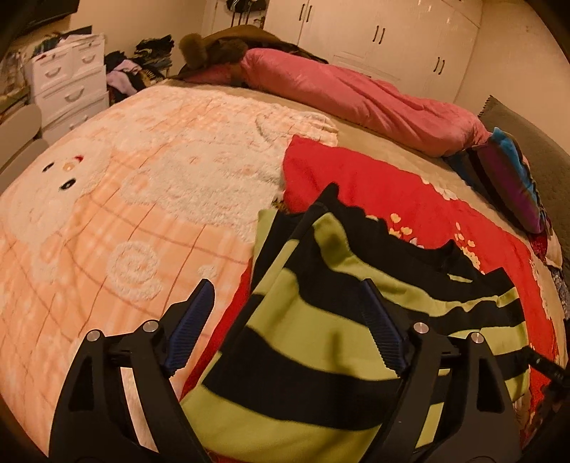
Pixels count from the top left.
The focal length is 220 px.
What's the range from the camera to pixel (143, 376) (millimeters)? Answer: 43
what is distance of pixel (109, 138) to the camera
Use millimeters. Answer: 312
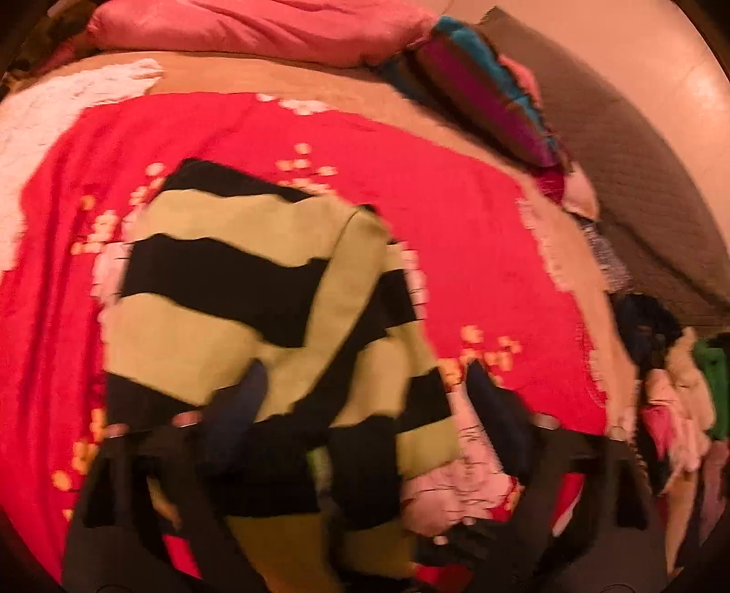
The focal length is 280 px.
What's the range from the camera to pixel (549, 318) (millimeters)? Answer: 371
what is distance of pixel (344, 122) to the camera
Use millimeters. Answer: 361
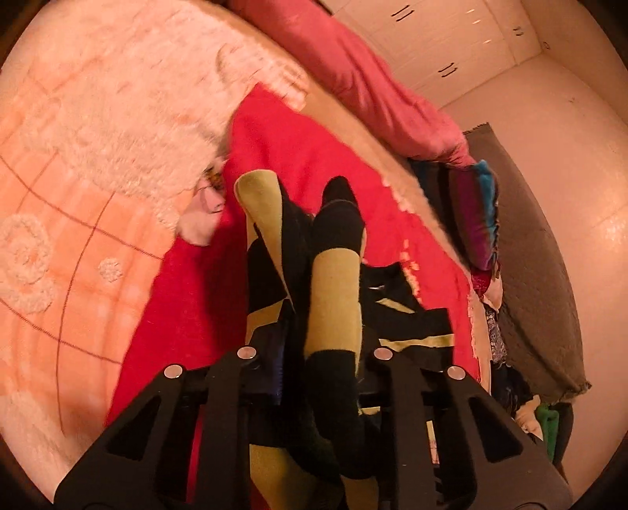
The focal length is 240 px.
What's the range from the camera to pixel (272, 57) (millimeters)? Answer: 401
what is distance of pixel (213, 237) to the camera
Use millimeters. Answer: 172
